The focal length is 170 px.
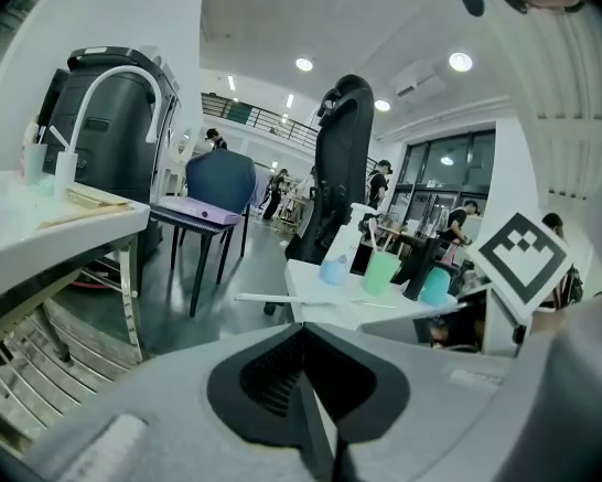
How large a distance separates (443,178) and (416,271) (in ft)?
17.99

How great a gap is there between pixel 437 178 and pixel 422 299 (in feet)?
18.33

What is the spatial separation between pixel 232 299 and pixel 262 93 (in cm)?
642.5

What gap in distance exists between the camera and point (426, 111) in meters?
3.63

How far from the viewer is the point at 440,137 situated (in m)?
3.83

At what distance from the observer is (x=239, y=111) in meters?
4.54

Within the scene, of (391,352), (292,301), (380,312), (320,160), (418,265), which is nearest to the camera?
(391,352)

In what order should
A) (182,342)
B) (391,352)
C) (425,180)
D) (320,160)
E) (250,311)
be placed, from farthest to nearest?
(425,180)
(250,311)
(320,160)
(182,342)
(391,352)

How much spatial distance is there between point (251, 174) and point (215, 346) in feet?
3.23

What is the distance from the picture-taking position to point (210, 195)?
855mm

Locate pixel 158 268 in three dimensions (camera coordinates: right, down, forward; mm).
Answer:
(-861, 166, 823)

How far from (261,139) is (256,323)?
18.708 ft

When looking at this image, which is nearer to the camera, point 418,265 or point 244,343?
point 244,343

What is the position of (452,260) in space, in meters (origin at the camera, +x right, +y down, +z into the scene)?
(0.421, 0.055, 0.366)

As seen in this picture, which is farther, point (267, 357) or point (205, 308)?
point (205, 308)

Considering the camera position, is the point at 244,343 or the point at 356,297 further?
the point at 356,297

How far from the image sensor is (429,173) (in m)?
4.27

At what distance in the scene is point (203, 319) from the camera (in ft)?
2.15

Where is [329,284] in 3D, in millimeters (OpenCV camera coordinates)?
(56, 86, 322)

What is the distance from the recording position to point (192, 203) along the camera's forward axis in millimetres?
661

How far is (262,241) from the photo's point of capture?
2.22 metres

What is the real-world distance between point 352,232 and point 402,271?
11.54 inches

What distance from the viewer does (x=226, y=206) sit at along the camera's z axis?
884mm
